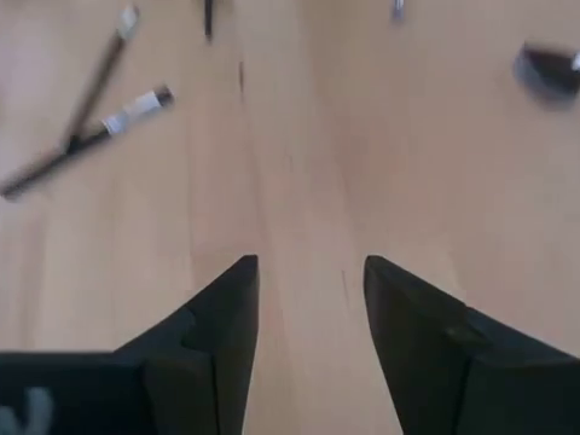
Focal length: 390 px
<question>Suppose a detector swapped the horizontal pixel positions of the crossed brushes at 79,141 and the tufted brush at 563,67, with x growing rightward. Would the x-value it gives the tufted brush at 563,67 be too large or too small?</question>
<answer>Too small</answer>
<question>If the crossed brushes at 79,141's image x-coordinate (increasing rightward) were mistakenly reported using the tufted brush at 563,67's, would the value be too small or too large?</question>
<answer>Too large</answer>
